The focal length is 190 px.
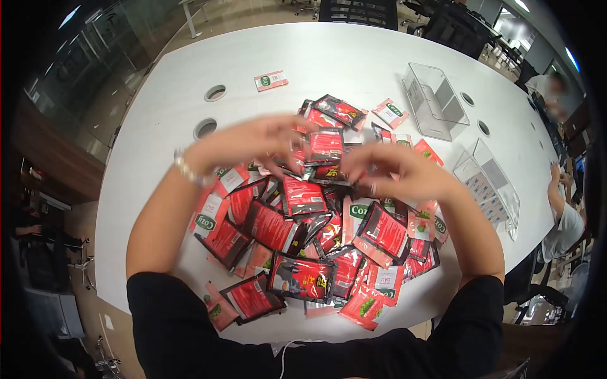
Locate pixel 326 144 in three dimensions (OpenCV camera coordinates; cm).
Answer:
(4.2, -7.6, 32.1)

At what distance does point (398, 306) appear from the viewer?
9.96 inches

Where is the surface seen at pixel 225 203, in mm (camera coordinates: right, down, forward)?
(-131, 25, 313)

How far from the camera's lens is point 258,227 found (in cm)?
28.3

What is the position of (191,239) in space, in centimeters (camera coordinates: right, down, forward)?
(-19.7, 9.0, 29.8)

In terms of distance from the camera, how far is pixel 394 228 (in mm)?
278

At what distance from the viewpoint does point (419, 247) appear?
0.906 feet

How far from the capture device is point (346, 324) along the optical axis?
0.812 ft

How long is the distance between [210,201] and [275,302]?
204 millimetres

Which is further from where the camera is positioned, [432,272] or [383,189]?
[432,272]

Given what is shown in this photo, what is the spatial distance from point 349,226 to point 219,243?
20.9 centimetres

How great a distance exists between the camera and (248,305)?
25.9 centimetres

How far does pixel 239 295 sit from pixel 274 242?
0.359 ft

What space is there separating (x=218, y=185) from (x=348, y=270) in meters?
0.263

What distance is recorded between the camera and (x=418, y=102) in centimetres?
35.9

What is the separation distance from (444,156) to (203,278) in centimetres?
54.0

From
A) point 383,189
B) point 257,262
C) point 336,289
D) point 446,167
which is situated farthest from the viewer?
point 446,167

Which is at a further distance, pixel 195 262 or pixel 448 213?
pixel 195 262

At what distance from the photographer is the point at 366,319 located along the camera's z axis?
0.819ft

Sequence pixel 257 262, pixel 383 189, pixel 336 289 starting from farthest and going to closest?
1. pixel 257 262
2. pixel 336 289
3. pixel 383 189

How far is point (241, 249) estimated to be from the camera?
28.5 centimetres

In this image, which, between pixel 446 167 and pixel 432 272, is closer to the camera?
pixel 432 272

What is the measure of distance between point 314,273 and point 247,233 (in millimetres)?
122
